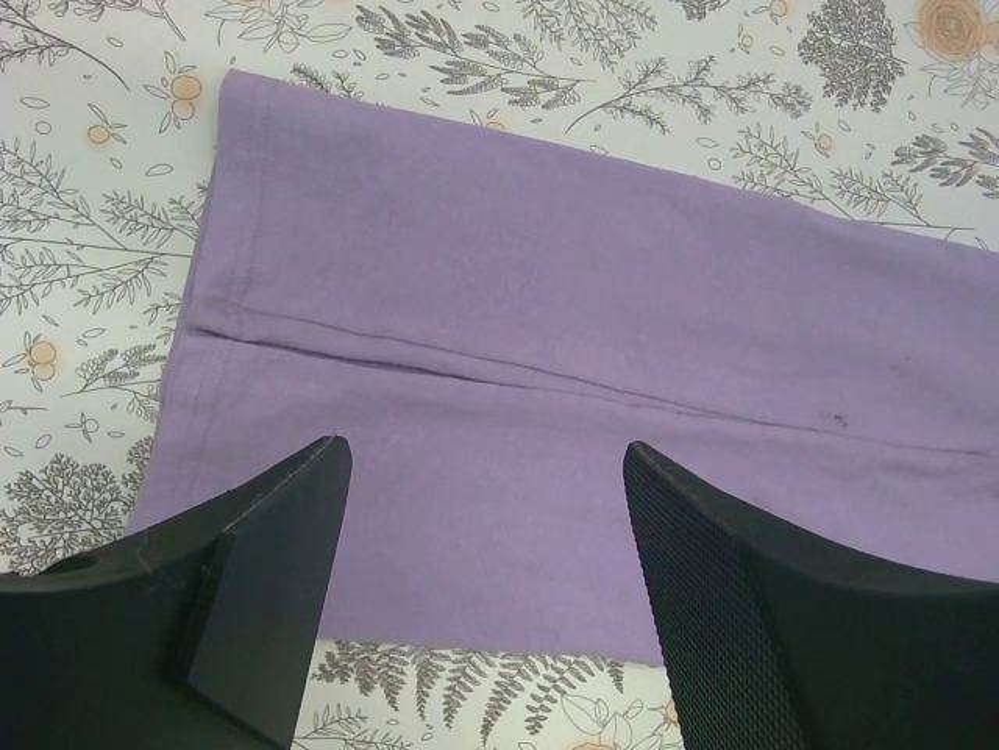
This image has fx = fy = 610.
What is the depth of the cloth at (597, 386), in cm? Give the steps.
Actual size ≈ 23.2 cm
Edges: (537, 652), (648, 168)
Size in pixels = √((648 - 537)² + (652 - 168)²) = 497 px
Distance = focal length · actual size / size in pixels = 610 · 23.2 / 497 = 28.5 cm
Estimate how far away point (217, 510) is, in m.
0.10
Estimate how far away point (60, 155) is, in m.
0.26
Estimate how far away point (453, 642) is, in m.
0.27
